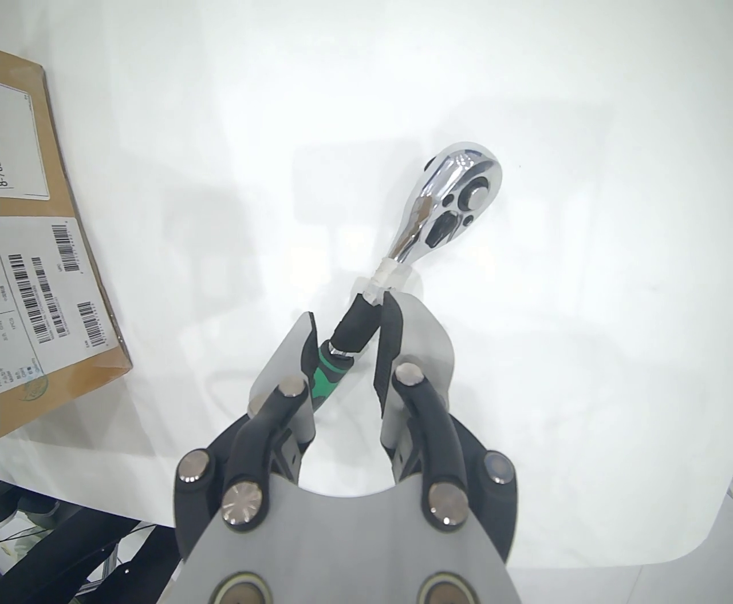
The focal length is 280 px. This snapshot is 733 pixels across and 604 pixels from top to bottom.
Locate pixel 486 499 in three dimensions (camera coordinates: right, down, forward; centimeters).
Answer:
(2.9, 4.5, 6.1)

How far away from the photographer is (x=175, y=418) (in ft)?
0.745

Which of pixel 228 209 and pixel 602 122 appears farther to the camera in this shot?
pixel 228 209

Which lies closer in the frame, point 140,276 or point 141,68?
point 141,68

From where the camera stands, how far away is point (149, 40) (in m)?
0.143

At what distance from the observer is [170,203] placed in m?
0.171

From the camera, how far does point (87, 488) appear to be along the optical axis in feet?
0.965

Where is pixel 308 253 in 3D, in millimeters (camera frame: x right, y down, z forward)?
(-29, -28, 163)

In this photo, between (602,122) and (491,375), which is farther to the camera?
(491,375)

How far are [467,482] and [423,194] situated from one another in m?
0.104

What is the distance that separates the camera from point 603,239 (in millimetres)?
129

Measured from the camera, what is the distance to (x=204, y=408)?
0.216 meters

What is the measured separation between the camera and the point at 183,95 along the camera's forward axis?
15.0cm

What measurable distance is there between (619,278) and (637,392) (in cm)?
6.8

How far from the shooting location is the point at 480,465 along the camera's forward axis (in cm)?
6.8

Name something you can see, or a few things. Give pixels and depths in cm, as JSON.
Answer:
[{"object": "white table", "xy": [572, 344], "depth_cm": 14.5}, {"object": "ratchet", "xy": [412, 229], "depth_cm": 12.3}]

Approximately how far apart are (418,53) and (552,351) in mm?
168

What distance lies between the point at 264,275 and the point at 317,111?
0.098 m
